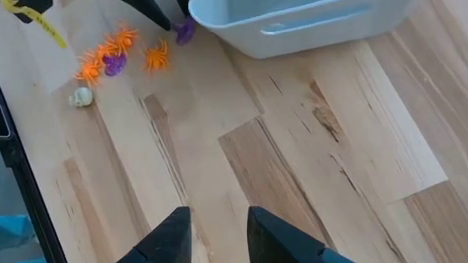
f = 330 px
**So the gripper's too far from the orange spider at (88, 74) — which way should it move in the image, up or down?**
up

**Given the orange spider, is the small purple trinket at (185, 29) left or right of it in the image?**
right

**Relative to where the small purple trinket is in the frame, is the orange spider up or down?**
down

